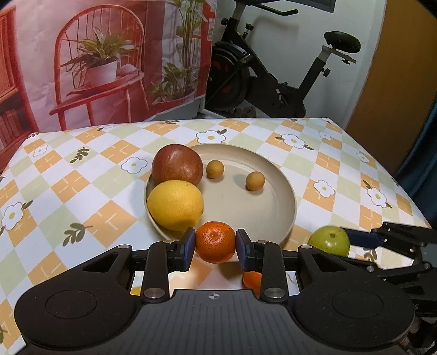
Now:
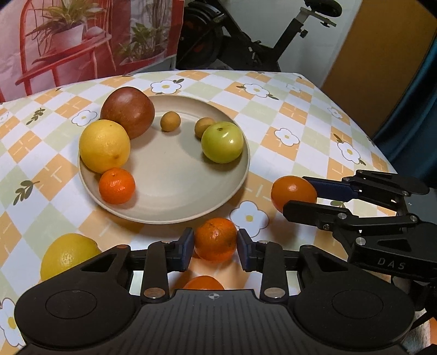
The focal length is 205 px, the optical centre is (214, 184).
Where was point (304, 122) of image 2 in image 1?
[338, 172]
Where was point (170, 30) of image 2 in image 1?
[199, 71]
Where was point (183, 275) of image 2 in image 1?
hidden
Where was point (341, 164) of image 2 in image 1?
[371, 210]
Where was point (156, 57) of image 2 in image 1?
[186, 97]
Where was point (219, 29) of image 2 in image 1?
[246, 69]
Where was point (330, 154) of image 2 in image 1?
[361, 201]
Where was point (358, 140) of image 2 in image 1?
[384, 183]
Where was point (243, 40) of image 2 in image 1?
[270, 81]
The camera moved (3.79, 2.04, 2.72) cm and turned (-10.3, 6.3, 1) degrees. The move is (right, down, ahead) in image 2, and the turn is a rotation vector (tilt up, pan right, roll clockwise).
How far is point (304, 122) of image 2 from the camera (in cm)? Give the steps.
In image 1: (338, 172)
Lens distortion: too large to triangulate
Depth ≈ 34.0 cm
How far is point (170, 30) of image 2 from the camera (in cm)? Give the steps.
In image 1: (199, 71)
Lens distortion: too large to triangulate
Depth ≈ 89.7 cm
